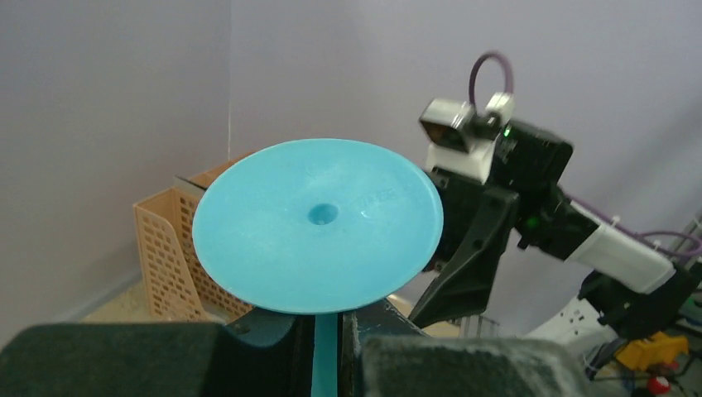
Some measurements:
Can you see whether pixel (206, 259) or pixel (508, 50) is farther from the camera?
A. pixel (508, 50)
B. pixel (206, 259)
A.
camera to pixel (206, 179) distance pls
A. 2.161 meters
B. 1.247 meters
C. 0.415 meters
D. 0.719 meters
D.
From this vantage point, how far off is pixel (116, 254)?
A. 1.522 meters
B. 0.755 meters
B.
I want to know how far pixel (65, 313) is from the camera.
A. 0.174 meters
B. 0.346 meters
C. 0.088 meters
D. 0.686 meters
D.
Tell me the distance from the viewpoint to pixel (170, 145).
A. 0.798 meters
B. 0.280 meters
C. 0.563 meters
D. 0.397 meters
A.
